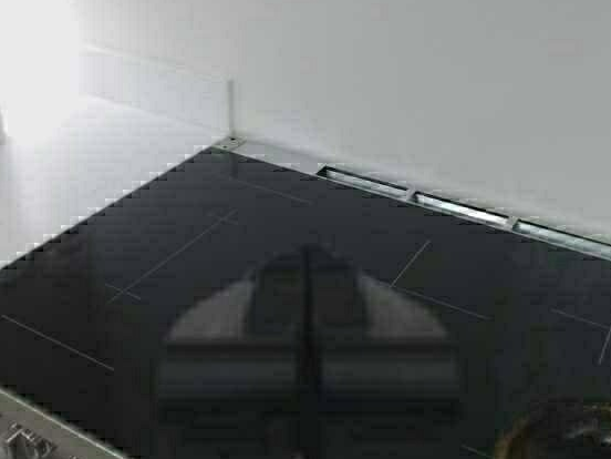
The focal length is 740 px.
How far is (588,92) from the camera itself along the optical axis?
2.833 ft

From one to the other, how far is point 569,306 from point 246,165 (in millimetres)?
475

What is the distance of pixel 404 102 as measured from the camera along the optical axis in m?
0.97

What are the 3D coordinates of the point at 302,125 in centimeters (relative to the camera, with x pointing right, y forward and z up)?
(-0.4, 105.5, 14.7)

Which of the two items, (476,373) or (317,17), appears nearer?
(476,373)

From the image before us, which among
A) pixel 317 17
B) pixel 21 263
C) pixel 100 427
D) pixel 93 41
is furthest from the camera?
pixel 93 41

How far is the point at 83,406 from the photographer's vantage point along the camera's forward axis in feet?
2.15

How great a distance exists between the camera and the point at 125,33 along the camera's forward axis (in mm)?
1112

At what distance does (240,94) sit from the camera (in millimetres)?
1076

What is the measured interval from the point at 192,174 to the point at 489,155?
1.305 ft

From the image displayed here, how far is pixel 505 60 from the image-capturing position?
0.89 meters

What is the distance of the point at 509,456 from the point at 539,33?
0.49 meters

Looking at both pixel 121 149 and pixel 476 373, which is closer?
pixel 476 373

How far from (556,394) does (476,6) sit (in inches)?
17.96

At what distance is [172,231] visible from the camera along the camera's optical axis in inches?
35.32

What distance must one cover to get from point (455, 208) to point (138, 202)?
0.41 meters

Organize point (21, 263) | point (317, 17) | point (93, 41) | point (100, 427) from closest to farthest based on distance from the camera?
point (100, 427)
point (21, 263)
point (317, 17)
point (93, 41)

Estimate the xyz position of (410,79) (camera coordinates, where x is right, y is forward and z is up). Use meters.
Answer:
(0.134, 0.953, 0.193)

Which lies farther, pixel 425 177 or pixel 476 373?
pixel 425 177

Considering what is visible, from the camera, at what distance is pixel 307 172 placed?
3.405 ft

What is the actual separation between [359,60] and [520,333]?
16.39 inches

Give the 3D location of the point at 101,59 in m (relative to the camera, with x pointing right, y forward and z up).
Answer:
(-0.313, 1.149, 0.261)

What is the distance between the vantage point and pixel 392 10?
3.018 feet
